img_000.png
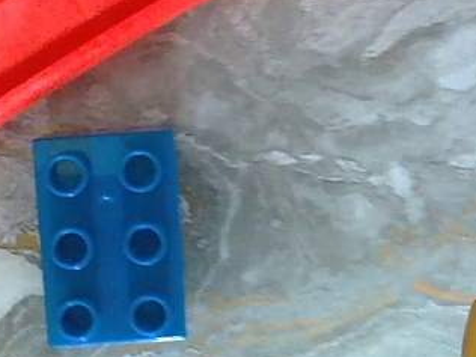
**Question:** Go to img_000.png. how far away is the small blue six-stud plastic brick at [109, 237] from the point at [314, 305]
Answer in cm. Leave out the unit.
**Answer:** 6.0

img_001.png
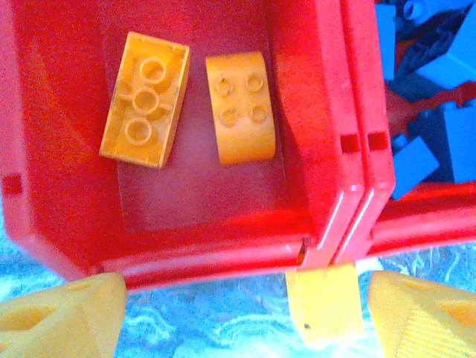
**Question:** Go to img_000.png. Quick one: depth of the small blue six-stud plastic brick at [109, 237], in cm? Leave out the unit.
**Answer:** 13.1

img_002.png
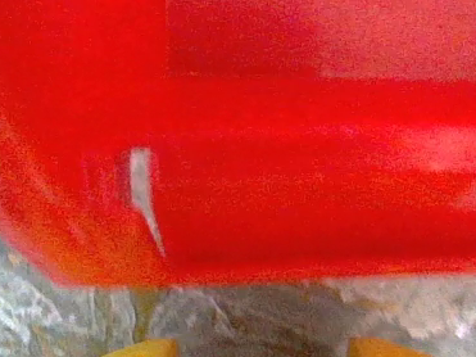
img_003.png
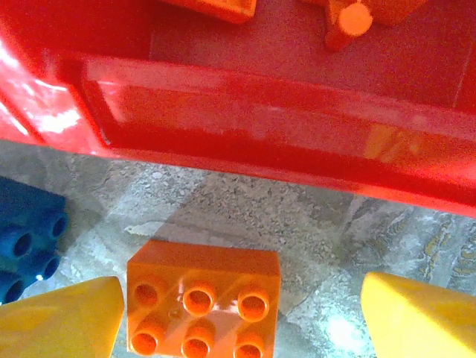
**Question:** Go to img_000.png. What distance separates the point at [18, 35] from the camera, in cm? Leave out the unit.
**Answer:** 10.4

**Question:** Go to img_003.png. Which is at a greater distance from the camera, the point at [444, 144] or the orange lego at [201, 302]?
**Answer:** orange lego at [201, 302]

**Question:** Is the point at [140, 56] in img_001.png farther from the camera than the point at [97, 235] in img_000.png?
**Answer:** yes

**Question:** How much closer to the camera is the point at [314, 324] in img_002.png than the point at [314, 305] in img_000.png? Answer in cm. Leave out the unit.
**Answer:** 6.4

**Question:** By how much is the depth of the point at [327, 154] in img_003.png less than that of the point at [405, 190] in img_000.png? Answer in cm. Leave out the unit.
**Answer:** 9.7

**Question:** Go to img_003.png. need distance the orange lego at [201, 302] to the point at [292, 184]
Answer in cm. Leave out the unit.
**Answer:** 4.8

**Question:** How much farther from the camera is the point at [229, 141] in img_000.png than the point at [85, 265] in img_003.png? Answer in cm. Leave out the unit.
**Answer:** 4.0

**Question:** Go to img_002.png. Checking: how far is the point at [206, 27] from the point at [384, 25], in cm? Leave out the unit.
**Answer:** 3.0

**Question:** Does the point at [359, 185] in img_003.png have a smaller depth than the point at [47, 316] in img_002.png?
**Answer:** yes

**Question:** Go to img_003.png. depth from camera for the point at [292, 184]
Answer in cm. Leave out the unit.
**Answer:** 10.1

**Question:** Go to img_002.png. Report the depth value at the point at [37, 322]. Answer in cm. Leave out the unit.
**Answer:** 9.6

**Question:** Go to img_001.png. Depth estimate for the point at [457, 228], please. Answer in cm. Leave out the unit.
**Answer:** 14.8

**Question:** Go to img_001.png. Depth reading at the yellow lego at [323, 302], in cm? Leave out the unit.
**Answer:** 14.5

